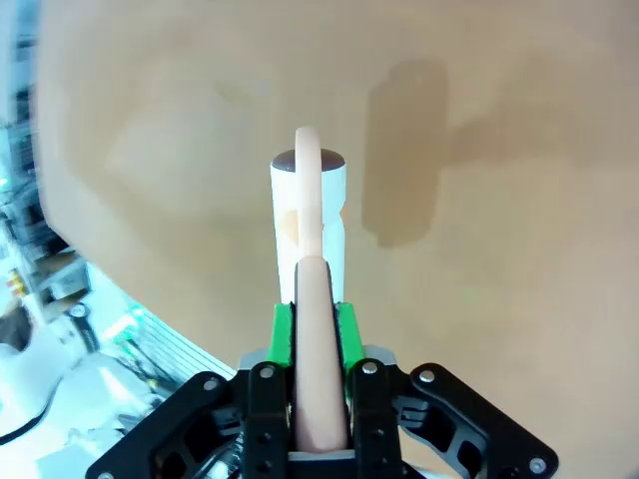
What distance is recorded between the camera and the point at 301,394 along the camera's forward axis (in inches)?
4.63

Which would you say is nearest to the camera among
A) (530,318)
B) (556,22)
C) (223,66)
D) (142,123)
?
(556,22)

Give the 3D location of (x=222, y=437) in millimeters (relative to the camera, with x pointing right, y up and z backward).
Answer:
(-34, -67, -111)

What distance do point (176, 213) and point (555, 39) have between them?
42.6cm

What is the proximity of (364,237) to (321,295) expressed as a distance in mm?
152

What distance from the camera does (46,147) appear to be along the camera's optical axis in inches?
22.19

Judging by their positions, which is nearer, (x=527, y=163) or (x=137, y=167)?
(x=527, y=163)

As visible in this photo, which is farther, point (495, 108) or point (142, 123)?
point (142, 123)

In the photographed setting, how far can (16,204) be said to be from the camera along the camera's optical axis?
1256mm

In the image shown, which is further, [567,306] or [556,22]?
[567,306]

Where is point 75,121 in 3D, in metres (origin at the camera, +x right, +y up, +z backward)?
(-0.402, 0.204, -0.471)

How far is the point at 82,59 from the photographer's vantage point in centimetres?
41.0

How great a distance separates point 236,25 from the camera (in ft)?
0.922

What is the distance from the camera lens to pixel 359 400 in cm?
10.5

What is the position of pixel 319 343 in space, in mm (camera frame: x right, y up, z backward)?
(0, -38, -137)

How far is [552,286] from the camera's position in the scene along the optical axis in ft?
0.800

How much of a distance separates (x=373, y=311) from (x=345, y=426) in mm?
237

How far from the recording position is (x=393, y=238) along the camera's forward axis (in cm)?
29.7

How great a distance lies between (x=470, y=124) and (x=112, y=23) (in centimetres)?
45.1

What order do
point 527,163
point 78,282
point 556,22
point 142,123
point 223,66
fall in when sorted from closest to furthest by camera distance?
point 556,22 < point 527,163 < point 223,66 < point 142,123 < point 78,282

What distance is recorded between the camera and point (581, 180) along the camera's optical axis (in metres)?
0.202

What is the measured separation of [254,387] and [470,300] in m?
0.231

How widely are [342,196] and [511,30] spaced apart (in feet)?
0.530
